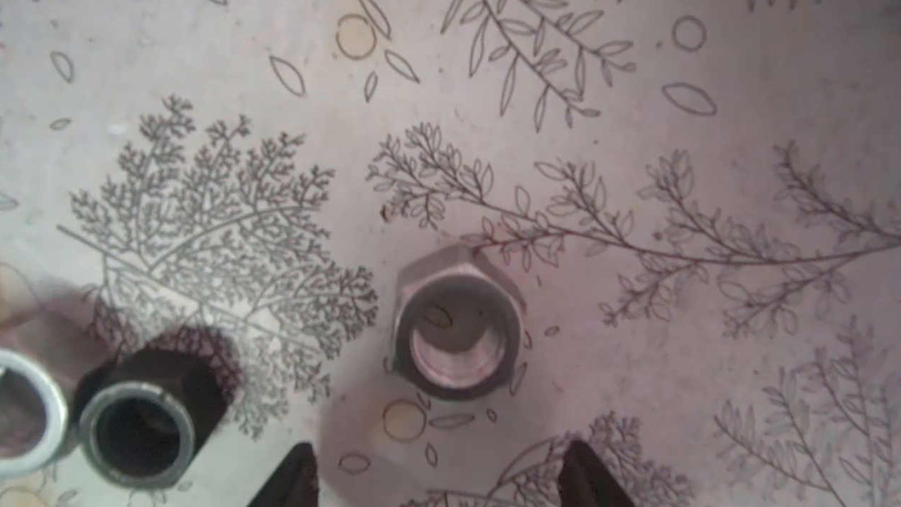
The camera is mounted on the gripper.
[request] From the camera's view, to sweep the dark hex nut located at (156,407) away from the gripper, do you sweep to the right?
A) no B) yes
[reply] A
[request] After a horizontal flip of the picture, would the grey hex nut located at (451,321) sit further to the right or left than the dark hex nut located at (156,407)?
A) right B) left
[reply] B
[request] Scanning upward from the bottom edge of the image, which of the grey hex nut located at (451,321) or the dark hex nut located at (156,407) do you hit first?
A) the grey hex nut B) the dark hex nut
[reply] B
